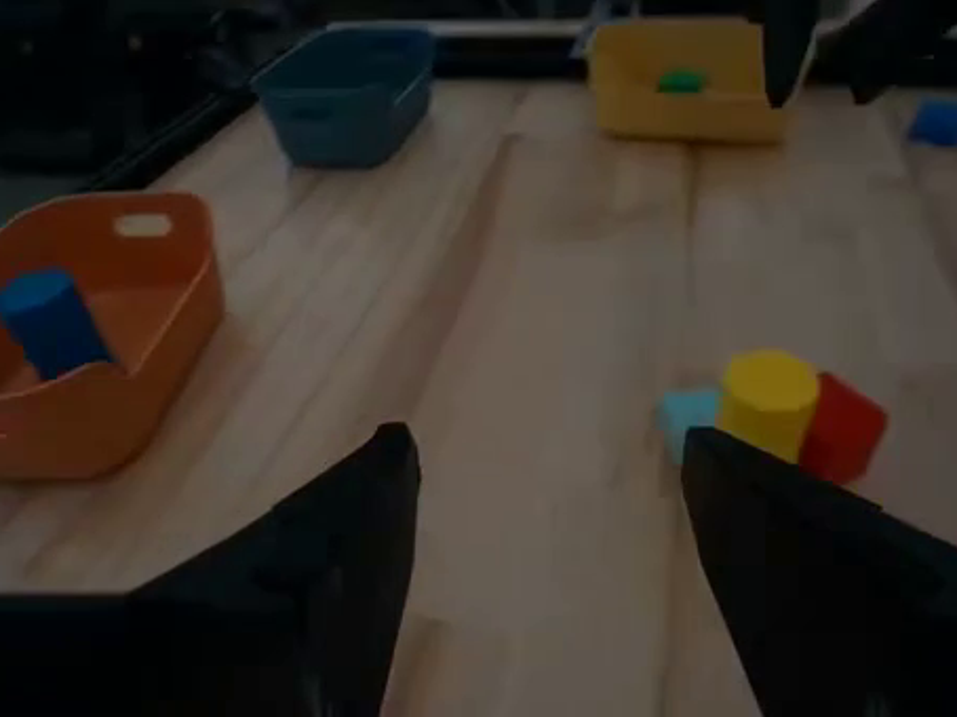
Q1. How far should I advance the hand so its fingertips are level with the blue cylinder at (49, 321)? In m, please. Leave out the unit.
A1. 0.168

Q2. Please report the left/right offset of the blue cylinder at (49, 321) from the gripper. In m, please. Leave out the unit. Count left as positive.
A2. 0.196

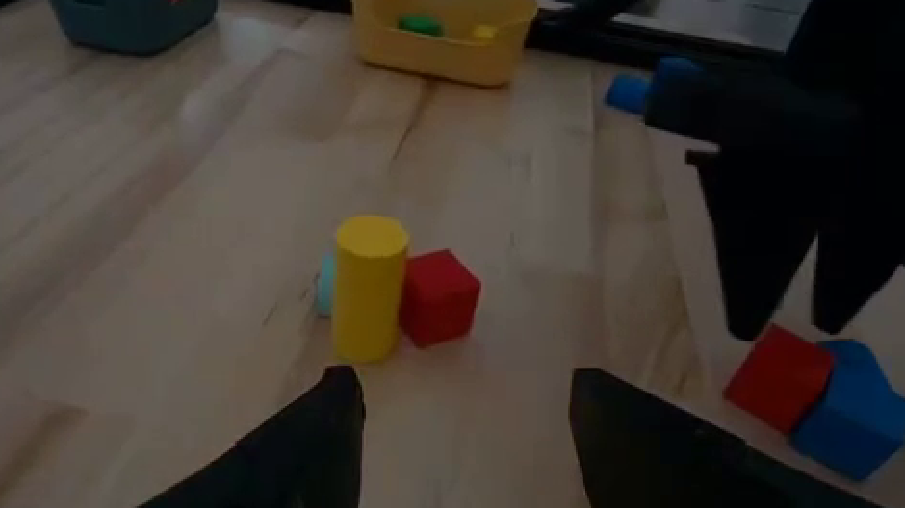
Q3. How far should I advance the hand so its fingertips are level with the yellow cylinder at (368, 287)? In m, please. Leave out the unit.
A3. 0.136

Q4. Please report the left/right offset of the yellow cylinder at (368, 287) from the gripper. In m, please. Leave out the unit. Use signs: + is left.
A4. 0.030

